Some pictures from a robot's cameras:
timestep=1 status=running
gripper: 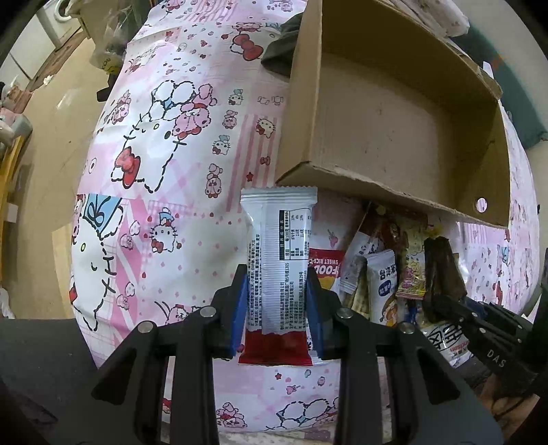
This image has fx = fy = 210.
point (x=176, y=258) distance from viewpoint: 161 mm
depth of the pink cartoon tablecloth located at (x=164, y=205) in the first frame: 164 mm
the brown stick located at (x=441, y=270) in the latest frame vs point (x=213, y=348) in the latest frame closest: Point (x=213, y=348) in the latest frame
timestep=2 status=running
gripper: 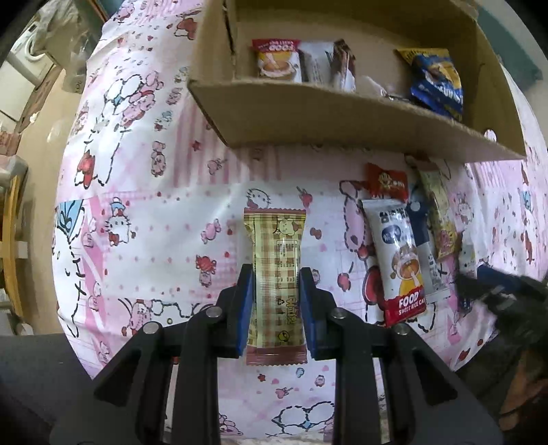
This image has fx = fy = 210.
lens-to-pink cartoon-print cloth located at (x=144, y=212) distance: 139 mm
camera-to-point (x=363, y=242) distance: 150 mm
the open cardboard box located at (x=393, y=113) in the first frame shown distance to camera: 203 mm
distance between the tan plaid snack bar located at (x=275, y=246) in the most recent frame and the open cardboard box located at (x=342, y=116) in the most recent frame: 77 mm
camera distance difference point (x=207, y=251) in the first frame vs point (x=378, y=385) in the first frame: 126 mm
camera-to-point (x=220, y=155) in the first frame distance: 179 mm
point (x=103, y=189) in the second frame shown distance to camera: 136 mm
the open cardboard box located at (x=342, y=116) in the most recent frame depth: 90 mm
